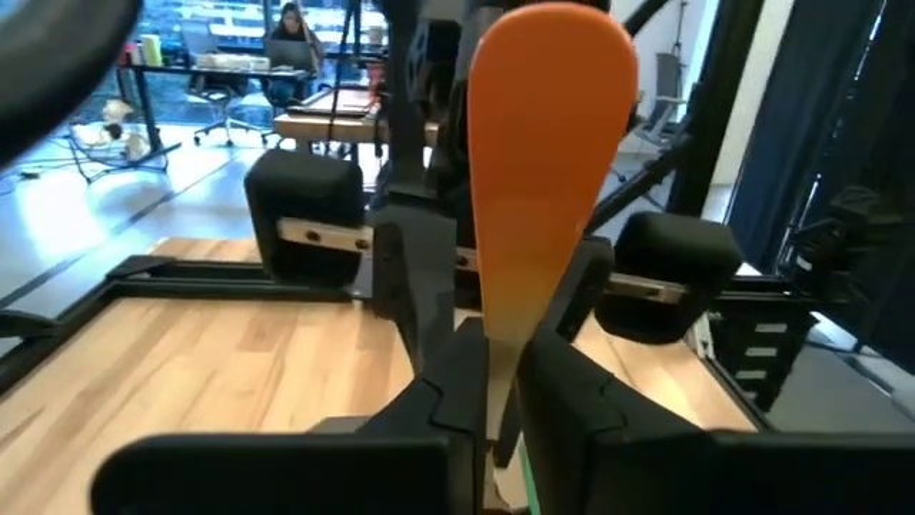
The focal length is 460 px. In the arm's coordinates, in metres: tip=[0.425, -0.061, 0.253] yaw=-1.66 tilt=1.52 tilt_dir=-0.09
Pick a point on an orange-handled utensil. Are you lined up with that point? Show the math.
Orange-handled utensil: at (551, 158)
Going straight down, the gripper lands: below the image
Gap right in the image ≈ 0.003 m
Gap up in the image ≈ -0.023 m, ignoring height (the point only appears above the landing spot because of the viewpoint)
Image right, in the arm's axes = (cos(yaw), sin(yaw)) = (cos(-1.66), sin(-1.66)) = (-0.089, -0.996)
Image up, in the arm's axes = (-sin(yaw), cos(yaw)) = (0.996, -0.089)
Move = gap right × image right + gap up × image up = 0.003 × (-0.089, -0.996) + (-0.023) × (0.996, -0.089) = (-0.023, -0.001) m
Target = tip + move = (0.425, -0.061) + (-0.023, -0.001) = (0.402, -0.062) m
Length of the move = √((-0.023)² + (-0.001)²) = 0.023 m
Lined up (within 0.02 m)? 0.023 ≥ 0.02, so no
